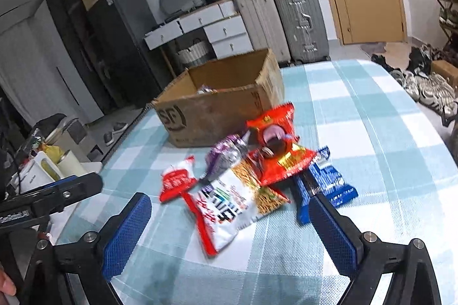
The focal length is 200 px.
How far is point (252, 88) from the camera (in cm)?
26.6
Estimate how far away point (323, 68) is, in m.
0.49
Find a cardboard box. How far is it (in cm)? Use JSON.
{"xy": [205, 124], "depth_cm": 34.3}
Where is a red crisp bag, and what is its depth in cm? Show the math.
Location: (275, 122)
Endpoints: (253, 129), (292, 122)
Span in pixels = sqrt((292 - 253)**2 + (129 - 122)**2) = 40 px
Physical span ~ 5.7 cm
Depth = focal length * physical span / span in pixels = 200 * 5.7 / 40 = 28.5 cm
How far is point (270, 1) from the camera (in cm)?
149.8
